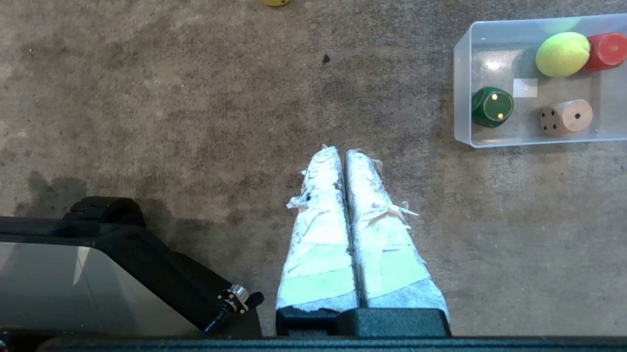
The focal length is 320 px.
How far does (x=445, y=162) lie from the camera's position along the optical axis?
0.540 metres

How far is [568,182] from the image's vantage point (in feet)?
1.784

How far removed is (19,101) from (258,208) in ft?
1.468

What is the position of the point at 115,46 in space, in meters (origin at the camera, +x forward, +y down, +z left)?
(0.526, -0.222, 0.333)

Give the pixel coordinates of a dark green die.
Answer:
[492,106]

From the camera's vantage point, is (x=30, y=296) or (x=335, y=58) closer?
(x=30, y=296)

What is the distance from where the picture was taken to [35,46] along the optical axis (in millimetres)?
529

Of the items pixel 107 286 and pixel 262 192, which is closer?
pixel 107 286

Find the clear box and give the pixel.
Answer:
(461, 73)

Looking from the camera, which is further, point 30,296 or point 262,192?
point 262,192

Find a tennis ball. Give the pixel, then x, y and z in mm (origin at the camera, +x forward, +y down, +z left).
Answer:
(561,54), at (469, -186, -368)

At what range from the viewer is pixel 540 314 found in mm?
574

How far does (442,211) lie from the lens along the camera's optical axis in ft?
1.803

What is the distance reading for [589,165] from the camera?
540mm

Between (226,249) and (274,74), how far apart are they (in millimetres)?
315

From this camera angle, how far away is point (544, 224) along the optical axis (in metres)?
0.553

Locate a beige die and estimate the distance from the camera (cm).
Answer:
(566,117), 48.0 cm

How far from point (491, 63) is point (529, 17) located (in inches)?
3.85

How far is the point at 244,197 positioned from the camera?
21.67 inches

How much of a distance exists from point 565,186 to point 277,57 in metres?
0.540

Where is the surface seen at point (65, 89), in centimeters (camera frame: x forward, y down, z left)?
(53.5, -15.2, 42.4)
